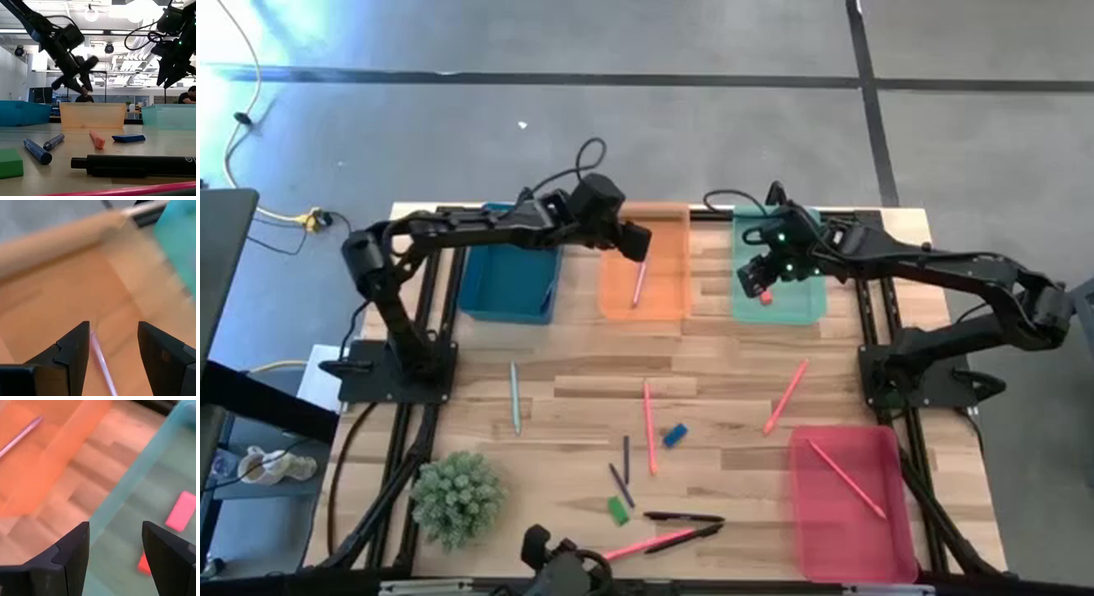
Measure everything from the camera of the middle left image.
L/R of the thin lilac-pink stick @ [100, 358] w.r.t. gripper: Left.
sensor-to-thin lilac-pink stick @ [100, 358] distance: 21.2 cm.
